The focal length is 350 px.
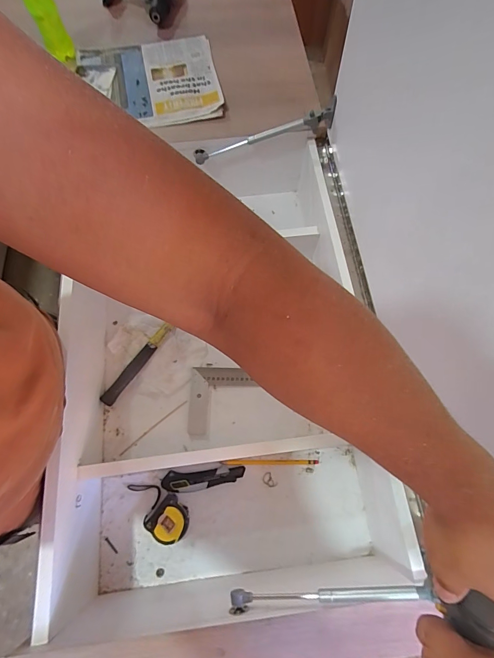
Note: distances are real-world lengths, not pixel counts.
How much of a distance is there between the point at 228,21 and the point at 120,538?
1.189 m

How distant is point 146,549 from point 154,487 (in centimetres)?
9.9

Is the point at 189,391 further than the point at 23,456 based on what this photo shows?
Yes

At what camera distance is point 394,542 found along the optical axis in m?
0.613

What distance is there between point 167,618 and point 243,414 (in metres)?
0.350

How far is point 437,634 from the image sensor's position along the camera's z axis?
287 mm

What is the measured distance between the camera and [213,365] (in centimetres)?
73.8

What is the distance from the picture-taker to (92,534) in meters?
0.634

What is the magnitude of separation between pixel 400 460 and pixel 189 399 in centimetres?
53.3

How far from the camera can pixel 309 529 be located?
2.092 ft

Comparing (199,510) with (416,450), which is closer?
(416,450)

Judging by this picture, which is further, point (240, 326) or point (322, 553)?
point (322, 553)

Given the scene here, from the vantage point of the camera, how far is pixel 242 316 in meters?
0.190

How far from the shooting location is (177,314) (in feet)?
0.665

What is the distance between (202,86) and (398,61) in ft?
1.494

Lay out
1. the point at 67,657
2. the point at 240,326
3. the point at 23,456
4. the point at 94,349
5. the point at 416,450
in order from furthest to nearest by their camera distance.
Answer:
the point at 94,349 > the point at 67,657 > the point at 23,456 > the point at 416,450 > the point at 240,326

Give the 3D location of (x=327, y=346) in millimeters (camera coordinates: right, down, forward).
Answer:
(44, 10, 187)

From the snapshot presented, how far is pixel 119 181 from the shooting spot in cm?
14.8

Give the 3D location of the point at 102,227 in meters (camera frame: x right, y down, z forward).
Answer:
(-0.063, -0.044, 0.151)

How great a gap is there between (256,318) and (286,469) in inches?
21.94

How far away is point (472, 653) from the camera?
0.878 ft

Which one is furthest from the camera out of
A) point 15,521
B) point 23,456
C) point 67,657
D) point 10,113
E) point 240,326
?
point 15,521

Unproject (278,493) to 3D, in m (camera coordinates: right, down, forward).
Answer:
(0.060, 0.310, 0.655)
